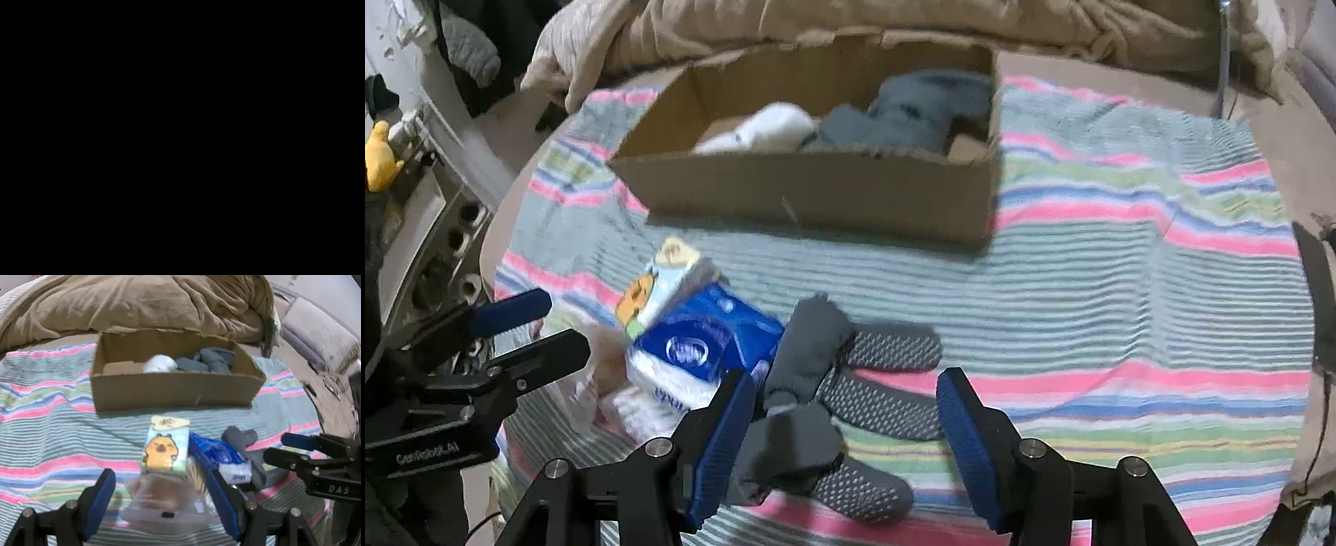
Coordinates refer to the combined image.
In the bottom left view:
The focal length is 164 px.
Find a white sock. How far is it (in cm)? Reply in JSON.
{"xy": [160, 364], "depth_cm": 23.7}
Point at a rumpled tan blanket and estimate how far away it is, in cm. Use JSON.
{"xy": [134, 301], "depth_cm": 35.9}
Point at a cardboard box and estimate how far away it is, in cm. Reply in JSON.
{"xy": [174, 389], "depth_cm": 20.1}
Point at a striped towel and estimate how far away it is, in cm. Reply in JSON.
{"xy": [35, 442], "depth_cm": 18.9}
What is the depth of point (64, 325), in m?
0.360
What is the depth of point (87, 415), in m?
0.203
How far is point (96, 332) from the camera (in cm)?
41.0
